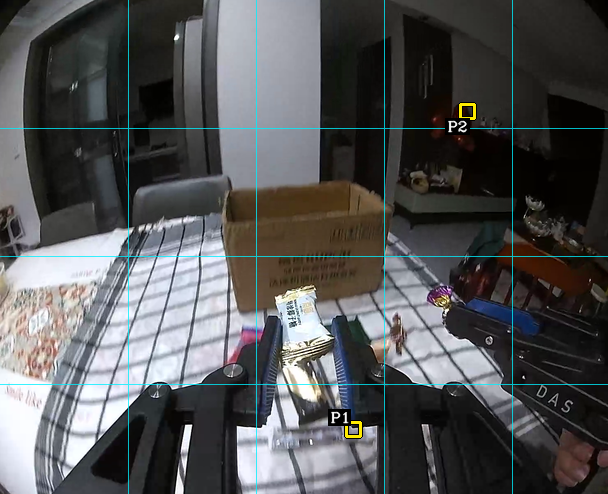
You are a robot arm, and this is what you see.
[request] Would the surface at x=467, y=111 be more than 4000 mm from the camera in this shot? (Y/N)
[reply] N.
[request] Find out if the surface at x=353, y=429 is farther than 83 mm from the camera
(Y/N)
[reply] Y.
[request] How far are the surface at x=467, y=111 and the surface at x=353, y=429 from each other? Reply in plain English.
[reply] Somewhere around 3086 mm.
